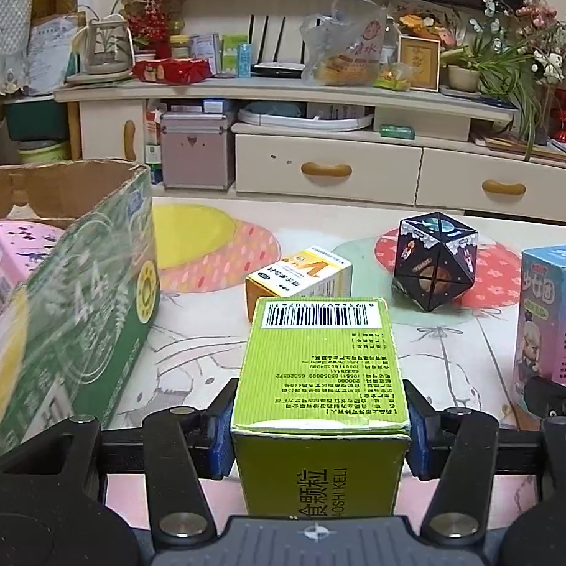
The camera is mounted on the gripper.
Judging by the image, how wide do you think the black puzzle cube is? No need to be exact. Answer in a sentence.

In reality, the black puzzle cube is 6 cm wide.

Can you tell how far the pink box at pixel 5,263 is from the camera? No need to be exact. Answer in a sentence.

The camera depth at the pink box at pixel 5,263 is 18 cm.

How far are the pink box at pixel 5,263 and the green box at pixel 321,374 from each other? No need to be exact. Answer in a sentence.

The Euclidean distance from the pink box at pixel 5,263 to the green box at pixel 321,374 measures 17 cm.

Who is nearer to the camera, the black puzzle cube or the green box at pixel 321,374? Answer in a sentence.

Between the black puzzle cube and the green box at pixel 321,374, the lens is nearest to the green box.

Can you tell me whether the TV cabinet or the small yellow-and-white box at pixel 298,275 is closer to the camera? Answer in a sentence.

Checking the TV cabinet against the small yellow-and-white box at pixel 298,275, the one with less depth is the small yellow-and-white box.

